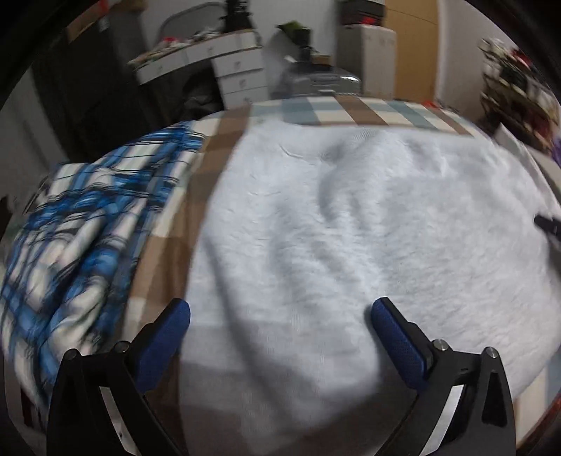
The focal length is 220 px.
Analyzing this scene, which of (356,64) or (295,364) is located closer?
(295,364)

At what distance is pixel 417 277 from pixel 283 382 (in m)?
0.099

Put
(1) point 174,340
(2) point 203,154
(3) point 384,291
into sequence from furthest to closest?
(2) point 203,154
(3) point 384,291
(1) point 174,340

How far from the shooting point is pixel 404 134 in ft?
0.625

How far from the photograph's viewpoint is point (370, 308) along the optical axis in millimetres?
107

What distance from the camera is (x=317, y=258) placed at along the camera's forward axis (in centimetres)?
12.4

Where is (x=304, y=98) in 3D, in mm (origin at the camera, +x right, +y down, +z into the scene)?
(53, -334, 427)

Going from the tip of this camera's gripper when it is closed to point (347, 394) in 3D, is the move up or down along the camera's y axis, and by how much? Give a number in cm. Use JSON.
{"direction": "down", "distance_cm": 3.8}

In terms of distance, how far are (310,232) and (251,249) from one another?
3.9 centimetres

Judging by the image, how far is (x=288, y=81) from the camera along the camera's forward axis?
1104 mm

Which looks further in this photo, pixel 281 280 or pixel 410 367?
pixel 281 280

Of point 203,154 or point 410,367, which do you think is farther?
point 203,154

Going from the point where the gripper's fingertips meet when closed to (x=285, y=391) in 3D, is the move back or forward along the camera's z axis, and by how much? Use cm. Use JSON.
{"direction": "back", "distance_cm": 4.4}

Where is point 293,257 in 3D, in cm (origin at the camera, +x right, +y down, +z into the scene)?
(0.7, 0.9, 12.7)

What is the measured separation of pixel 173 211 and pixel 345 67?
1941 mm

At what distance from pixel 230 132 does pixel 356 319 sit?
0.350 metres

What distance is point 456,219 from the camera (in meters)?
0.133

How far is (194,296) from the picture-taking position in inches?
4.90

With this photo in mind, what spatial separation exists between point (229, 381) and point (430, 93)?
2725 mm

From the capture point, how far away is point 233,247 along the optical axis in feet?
0.442

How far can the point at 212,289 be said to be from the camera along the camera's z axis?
0.411 feet

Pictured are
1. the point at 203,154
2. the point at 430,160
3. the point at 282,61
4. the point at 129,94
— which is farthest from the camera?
the point at 282,61

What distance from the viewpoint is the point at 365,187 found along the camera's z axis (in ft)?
0.501

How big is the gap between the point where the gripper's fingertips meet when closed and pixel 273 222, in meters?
0.052

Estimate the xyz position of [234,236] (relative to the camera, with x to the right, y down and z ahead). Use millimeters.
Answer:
(-31, -3, 140)

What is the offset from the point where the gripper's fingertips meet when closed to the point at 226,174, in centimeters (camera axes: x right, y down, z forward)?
(-4.3, -8.9, 3.4)

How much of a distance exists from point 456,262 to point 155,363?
0.183m
